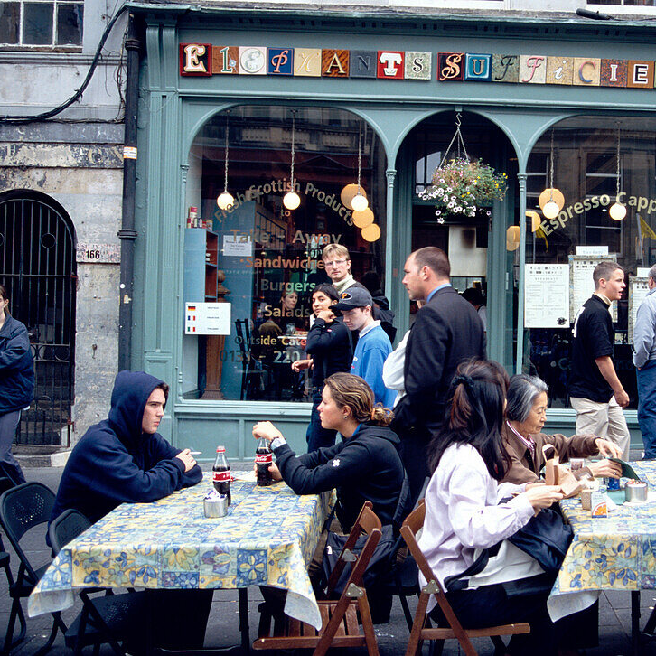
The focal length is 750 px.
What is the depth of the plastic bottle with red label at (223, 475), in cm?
371.3
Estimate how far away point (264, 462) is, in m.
4.090
